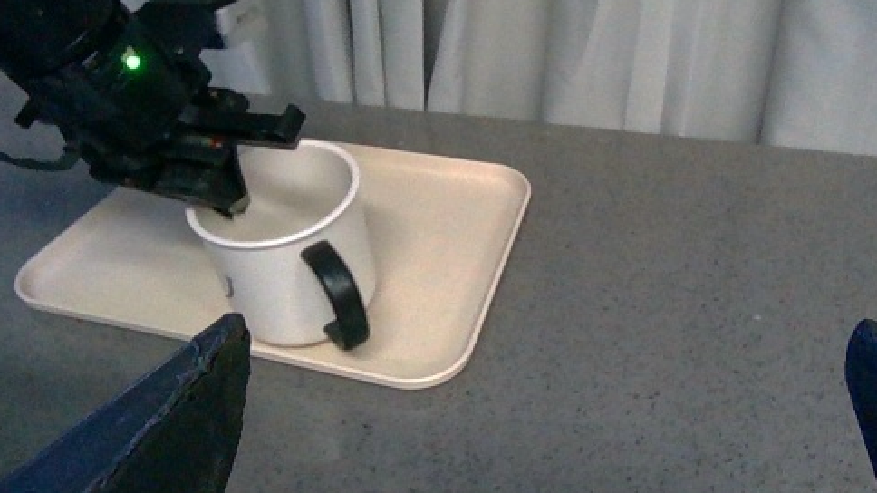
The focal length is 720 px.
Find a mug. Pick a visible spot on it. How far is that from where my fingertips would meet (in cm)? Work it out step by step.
Where the fingertips would meet: pixel (546, 339), depth ≈ 10.0 cm
Mug: pixel (294, 263), depth ≈ 39.0 cm
Forward = object depth - fingertip depth = 39.0 - 10.0 = 29.0 cm
Right of the fingertips ≈ -11.3 cm
Down from the fingertips ≈ 2.4 cm
Straight-line distance = sqrt(forward^2 + right^2 + down^2) = sqrt(29.0^2 + (-11.3)^2 + 2.4^2) = 31.2 cm
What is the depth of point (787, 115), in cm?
59.8
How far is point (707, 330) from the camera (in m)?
0.435
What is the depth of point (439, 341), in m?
0.429
